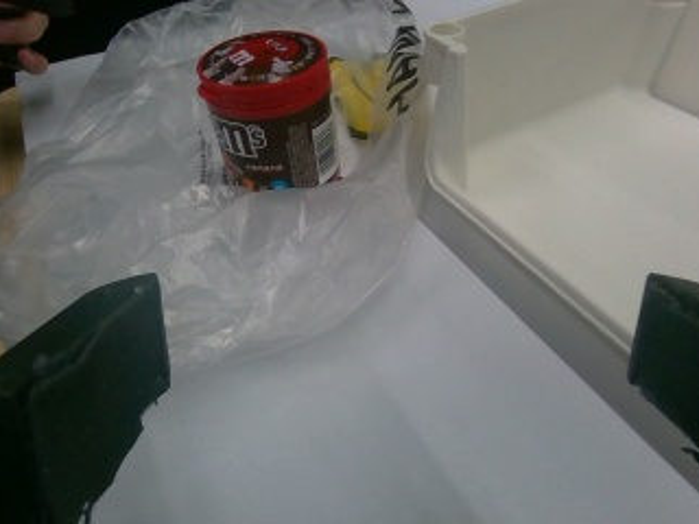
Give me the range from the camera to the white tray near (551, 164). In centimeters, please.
27.2 cm.
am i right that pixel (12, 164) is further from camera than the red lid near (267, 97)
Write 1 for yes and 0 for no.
1
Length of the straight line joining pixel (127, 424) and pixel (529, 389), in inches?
6.0 in.
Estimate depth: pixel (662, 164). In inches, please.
10.5 in.
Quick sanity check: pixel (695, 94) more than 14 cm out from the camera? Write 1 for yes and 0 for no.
1
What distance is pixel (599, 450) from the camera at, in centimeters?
16.5 cm.
